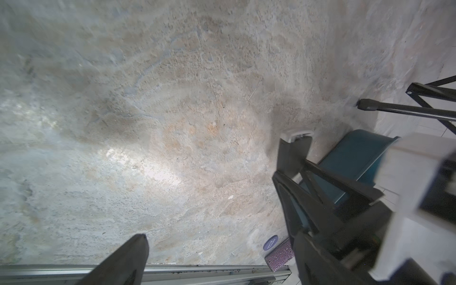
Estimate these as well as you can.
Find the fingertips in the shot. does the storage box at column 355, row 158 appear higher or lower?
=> Higher.
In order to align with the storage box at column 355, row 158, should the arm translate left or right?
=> Right.
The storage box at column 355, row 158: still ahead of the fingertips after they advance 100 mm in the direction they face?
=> Yes.
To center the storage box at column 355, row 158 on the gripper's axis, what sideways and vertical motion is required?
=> 236 mm to the right and 51 mm down.
